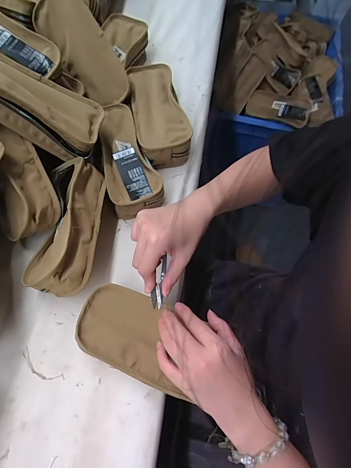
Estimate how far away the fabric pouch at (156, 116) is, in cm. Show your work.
Edges: (152, 64), (171, 167)
Actual size ≈ 18.3 cm
Size in the image = √((171 − 152)² + (167 − 64)²) = 105 px
Focal length ≈ 280 px
Depth = focal length × actual size / size in the image = 280 × 18.3 / 105 = 48.8 cm
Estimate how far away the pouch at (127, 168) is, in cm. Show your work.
Edges: (105, 107), (151, 208)
Actual size ≈ 17.6 cm
Size in the image = √((151 − 105)² + (208 − 107)²) = 111 px
Depth = focal length × actual size / size in the image = 280 × 17.6 / 111 = 44.4 cm
